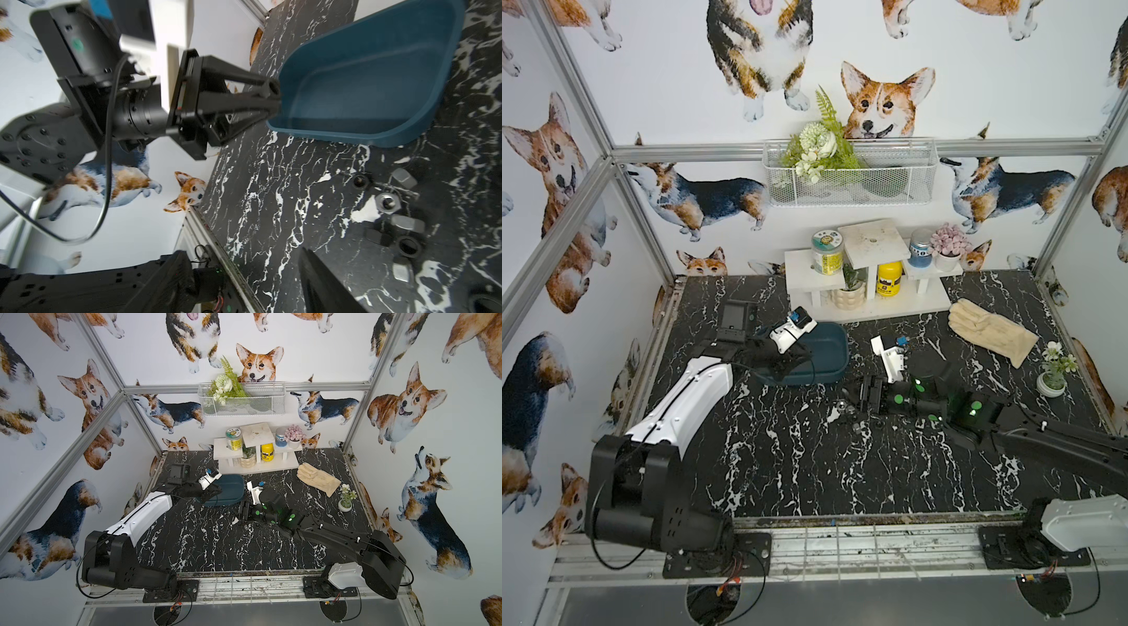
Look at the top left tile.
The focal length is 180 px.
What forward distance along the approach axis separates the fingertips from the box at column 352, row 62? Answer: Estimated 29 centimetres.
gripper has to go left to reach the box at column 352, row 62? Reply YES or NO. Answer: NO
